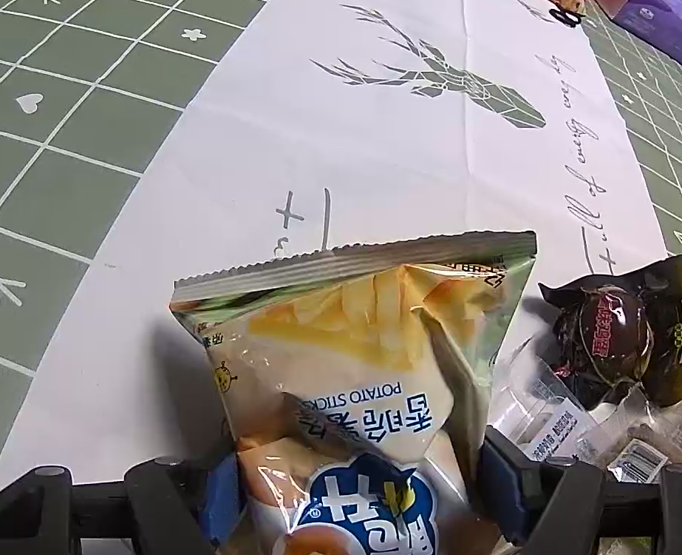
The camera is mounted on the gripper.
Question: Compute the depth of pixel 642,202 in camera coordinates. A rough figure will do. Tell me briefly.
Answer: Roughly 34 cm from the viewpoint.

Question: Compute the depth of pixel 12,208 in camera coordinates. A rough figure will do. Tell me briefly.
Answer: Roughly 18 cm from the viewpoint.

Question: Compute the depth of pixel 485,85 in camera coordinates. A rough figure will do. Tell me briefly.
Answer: Roughly 35 cm from the viewpoint.

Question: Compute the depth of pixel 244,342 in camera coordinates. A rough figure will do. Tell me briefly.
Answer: Roughly 12 cm from the viewpoint.

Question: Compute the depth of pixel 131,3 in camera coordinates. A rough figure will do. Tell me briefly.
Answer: Roughly 29 cm from the viewpoint.

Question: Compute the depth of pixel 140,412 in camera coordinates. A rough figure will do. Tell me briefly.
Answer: Roughly 16 cm from the viewpoint.

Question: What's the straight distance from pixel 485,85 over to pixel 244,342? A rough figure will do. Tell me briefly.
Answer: Best guess: 30 cm.

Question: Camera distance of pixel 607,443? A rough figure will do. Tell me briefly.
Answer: 18 cm, roughly.

